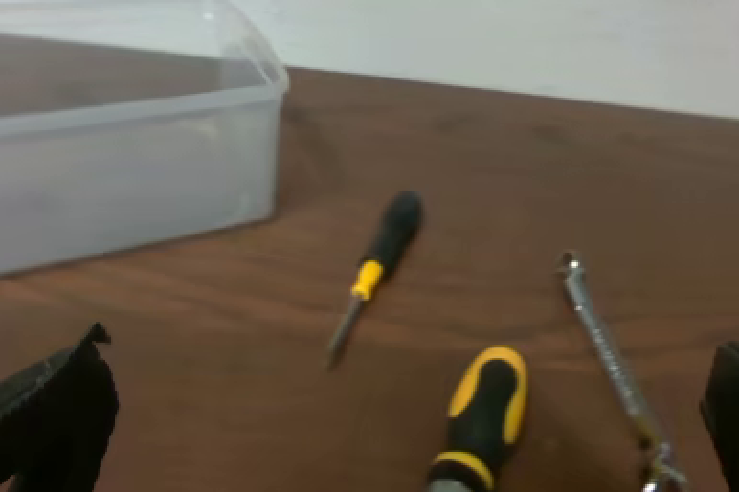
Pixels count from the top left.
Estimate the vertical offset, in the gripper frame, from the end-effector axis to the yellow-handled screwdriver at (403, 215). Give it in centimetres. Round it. down: 12 cm
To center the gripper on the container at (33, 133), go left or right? left
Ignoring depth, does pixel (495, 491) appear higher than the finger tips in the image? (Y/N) N
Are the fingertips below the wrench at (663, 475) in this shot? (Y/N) N
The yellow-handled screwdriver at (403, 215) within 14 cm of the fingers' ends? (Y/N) N
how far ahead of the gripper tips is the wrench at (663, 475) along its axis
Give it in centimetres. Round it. approximately 12 cm
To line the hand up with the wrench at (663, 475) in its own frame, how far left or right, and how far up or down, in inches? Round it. right: 4 in, down: 6 in
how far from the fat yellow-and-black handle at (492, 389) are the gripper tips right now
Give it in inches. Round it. approximately 7 in
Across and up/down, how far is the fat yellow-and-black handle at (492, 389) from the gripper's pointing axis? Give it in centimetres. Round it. right: 4 cm, down: 13 cm
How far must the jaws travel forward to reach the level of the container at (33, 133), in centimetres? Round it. approximately 20 cm
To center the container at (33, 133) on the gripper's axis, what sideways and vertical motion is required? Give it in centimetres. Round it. left: 18 cm, down: 4 cm
